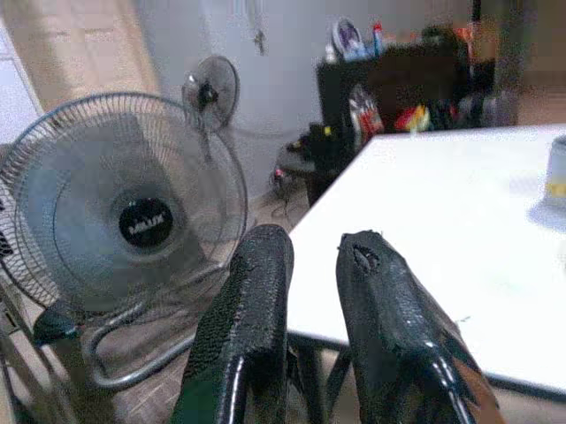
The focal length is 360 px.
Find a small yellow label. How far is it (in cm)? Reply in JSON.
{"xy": [553, 190], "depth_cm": 42.3}
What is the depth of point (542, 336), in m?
0.276
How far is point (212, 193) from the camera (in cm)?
70.8
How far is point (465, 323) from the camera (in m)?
0.301
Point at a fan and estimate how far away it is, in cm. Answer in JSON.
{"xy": [110, 185], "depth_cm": 60.5}
